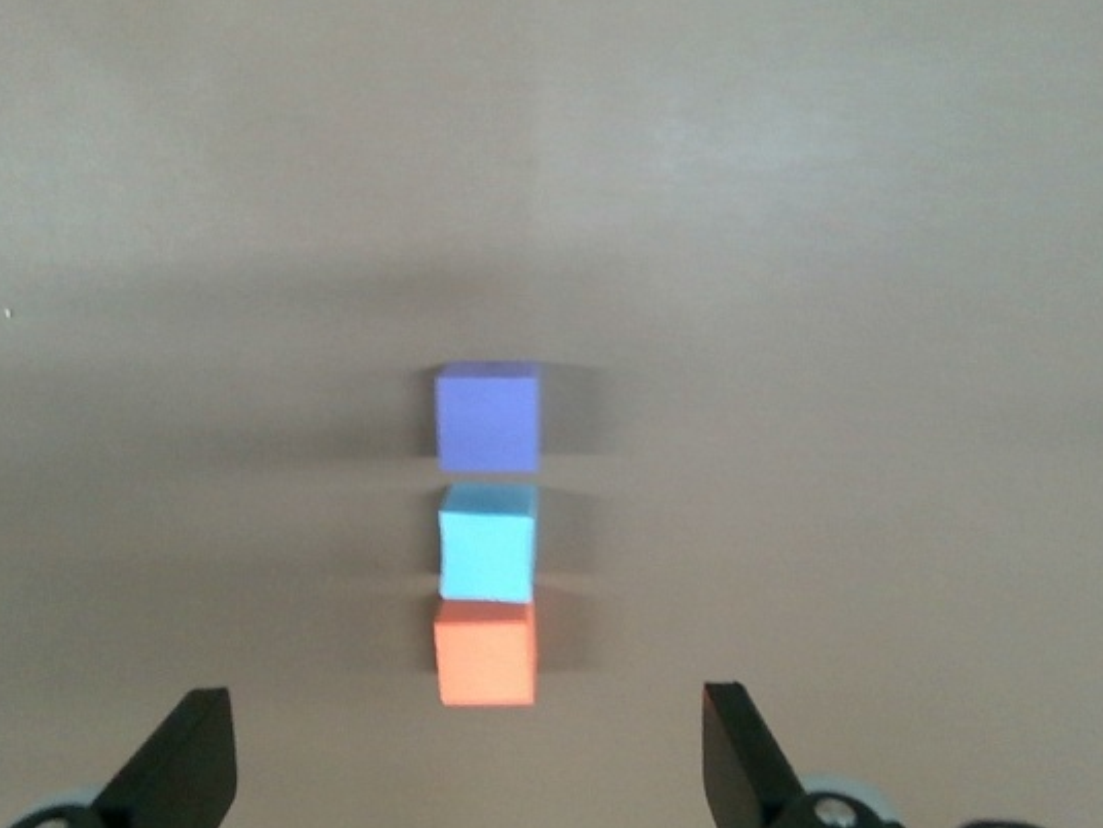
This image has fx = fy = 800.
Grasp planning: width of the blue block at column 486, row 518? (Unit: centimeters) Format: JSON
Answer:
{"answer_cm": 5.9}
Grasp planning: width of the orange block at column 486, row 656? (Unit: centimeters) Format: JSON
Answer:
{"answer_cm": 6.6}
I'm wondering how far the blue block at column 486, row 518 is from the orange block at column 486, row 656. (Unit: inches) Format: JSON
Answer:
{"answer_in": 3.8}
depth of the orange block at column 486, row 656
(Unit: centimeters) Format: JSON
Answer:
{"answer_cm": 52.6}
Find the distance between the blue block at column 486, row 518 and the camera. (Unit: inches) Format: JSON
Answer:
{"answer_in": 19.9}
